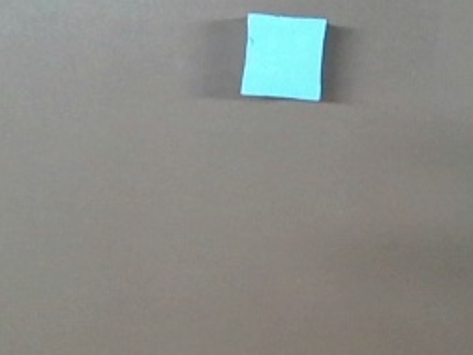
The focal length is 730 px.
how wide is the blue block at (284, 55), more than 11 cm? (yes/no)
No
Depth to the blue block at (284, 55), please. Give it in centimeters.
Roughly 53.7 cm
